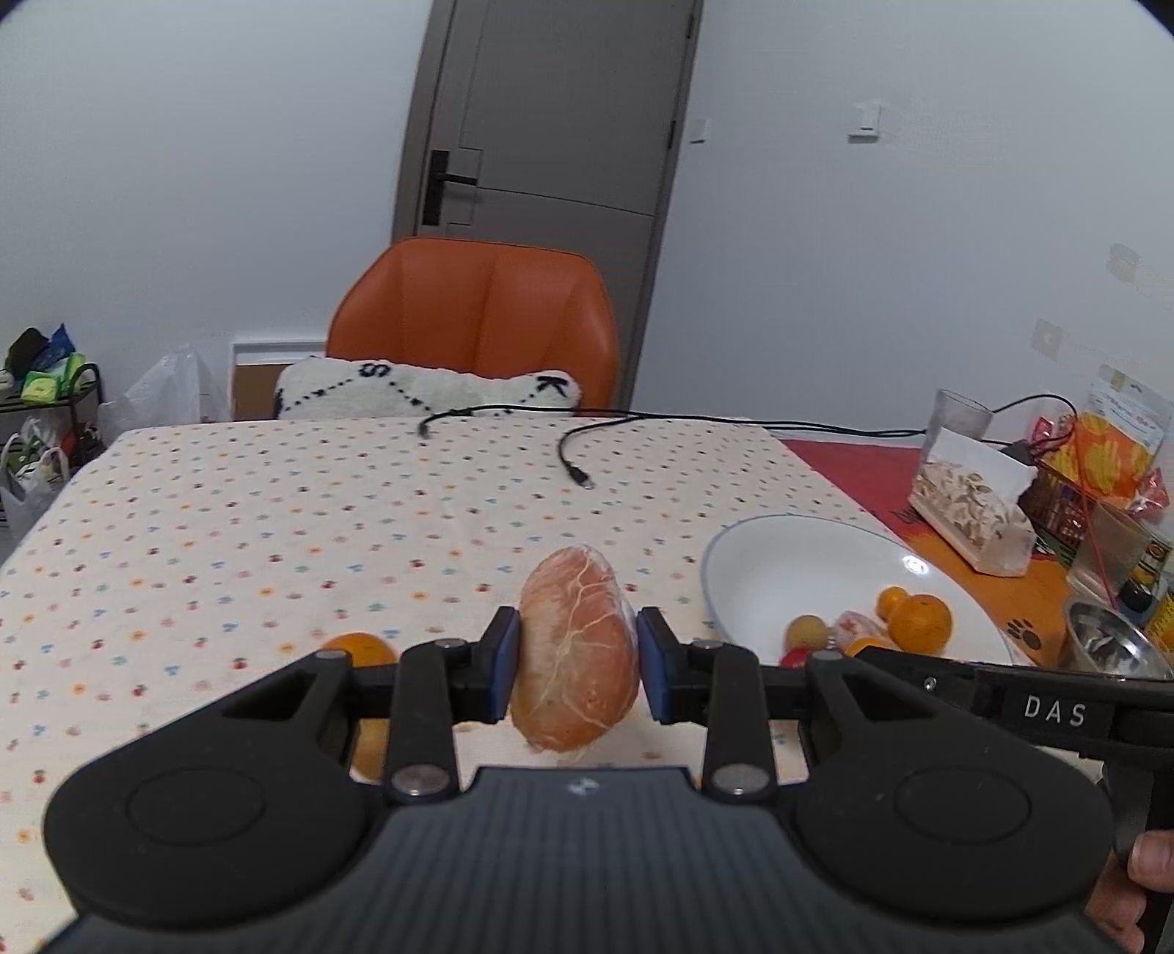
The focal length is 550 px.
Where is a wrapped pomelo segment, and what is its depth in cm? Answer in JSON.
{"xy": [577, 657], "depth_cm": 12.4}
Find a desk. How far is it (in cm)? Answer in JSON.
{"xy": [294, 514], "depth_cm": 32.8}
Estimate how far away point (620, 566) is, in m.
0.341
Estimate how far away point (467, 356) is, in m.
0.883
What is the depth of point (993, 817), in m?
0.040
